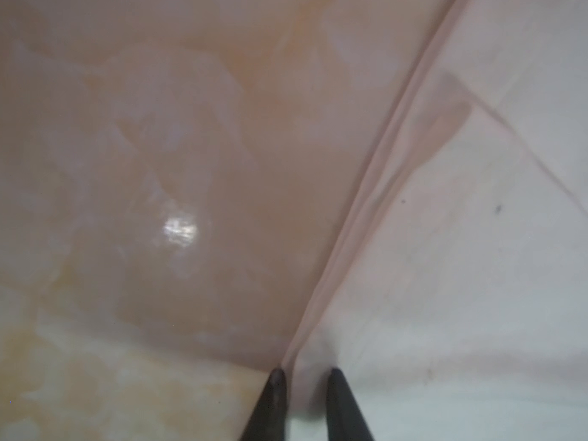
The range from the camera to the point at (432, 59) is 6.9 cm.
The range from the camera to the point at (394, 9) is 6.6 cm.
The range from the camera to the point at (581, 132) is 7.4 cm.
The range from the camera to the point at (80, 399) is 10.1 cm.
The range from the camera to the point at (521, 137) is 7.4 cm.
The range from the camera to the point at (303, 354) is 9.6 cm.
